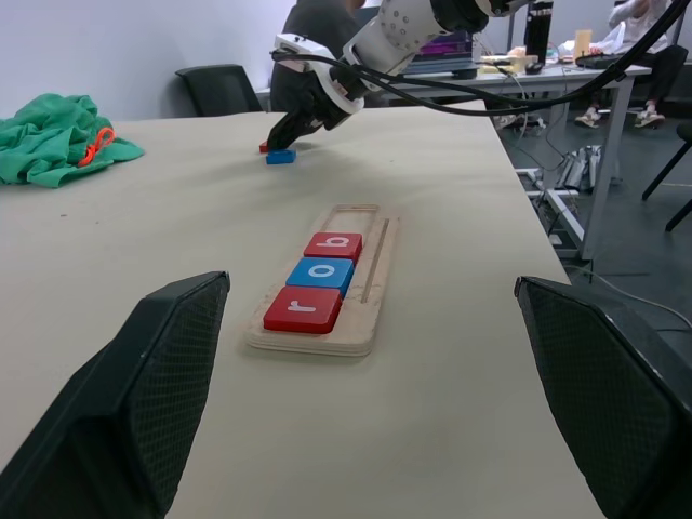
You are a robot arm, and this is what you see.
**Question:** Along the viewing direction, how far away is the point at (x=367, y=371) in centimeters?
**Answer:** 17.3 centimeters

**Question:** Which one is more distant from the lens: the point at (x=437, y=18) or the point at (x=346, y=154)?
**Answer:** the point at (x=346, y=154)

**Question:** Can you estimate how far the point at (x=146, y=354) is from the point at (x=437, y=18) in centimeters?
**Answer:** 38.2 centimeters

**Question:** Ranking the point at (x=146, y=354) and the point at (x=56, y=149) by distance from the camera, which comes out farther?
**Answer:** the point at (x=56, y=149)

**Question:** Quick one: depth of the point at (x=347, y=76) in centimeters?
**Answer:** 41.4 centimeters

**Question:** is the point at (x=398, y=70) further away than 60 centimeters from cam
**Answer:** no

